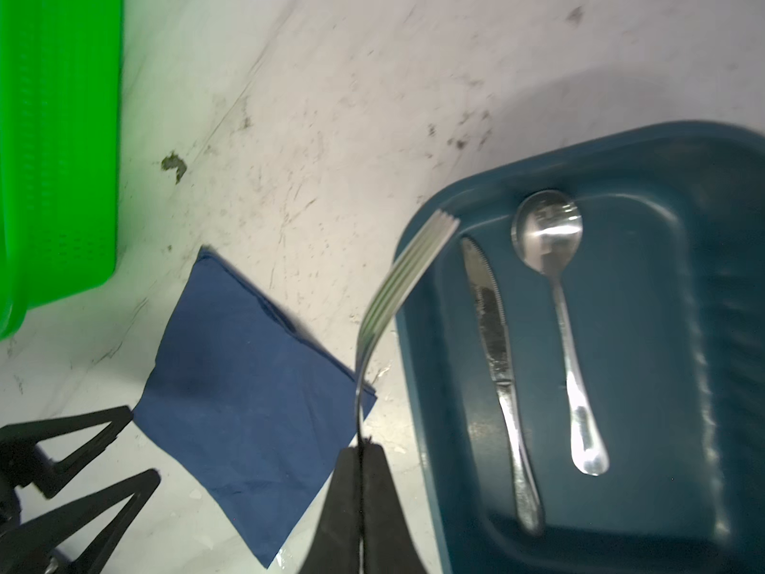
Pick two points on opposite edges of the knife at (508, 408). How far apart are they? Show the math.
Actual span ≈ 18.6 cm
Opposite edges: (474, 242), (535, 535)
Span in the image = √((535 − 474)² + (535 − 242)²) = 299 px
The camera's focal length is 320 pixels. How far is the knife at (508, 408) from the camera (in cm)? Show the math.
Depth = focal length × actual span ÷ span in the image = 320 × 18.6 ÷ 299 = 19.9 cm
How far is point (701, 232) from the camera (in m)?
0.165
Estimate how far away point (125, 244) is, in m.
0.337
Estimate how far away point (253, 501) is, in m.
0.299
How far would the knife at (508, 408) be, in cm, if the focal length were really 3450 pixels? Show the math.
Depth = focal length × actual span ÷ span in the image = 3450 × 18.6 ÷ 299 = 214.6 cm
